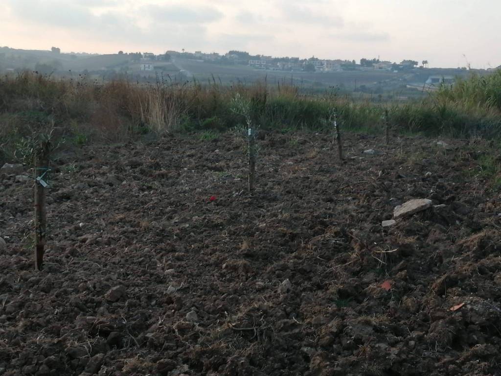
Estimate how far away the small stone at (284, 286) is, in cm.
342.1
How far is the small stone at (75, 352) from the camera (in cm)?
276.8
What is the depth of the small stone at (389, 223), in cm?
443.4
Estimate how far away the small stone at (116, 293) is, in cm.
330.1
